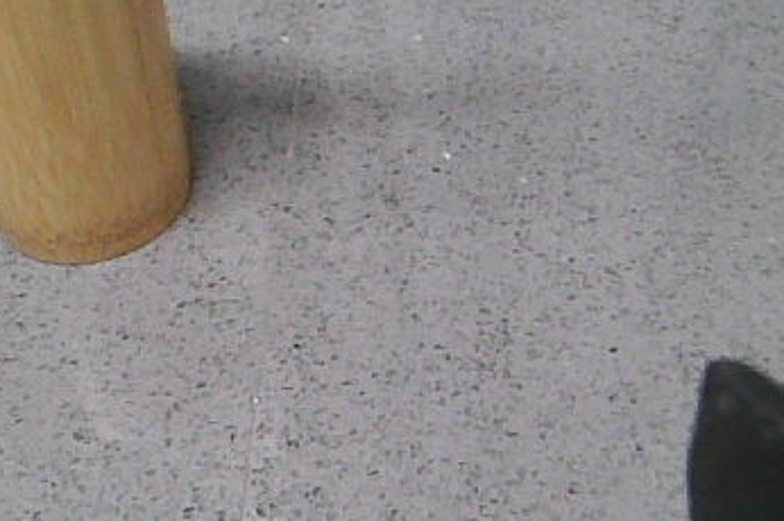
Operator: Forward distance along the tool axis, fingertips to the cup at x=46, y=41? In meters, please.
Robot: The cup at x=46, y=41: 0.220 meters.
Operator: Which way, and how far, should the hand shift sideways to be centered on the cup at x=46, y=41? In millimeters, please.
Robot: It comes to 86 millimeters to the left.
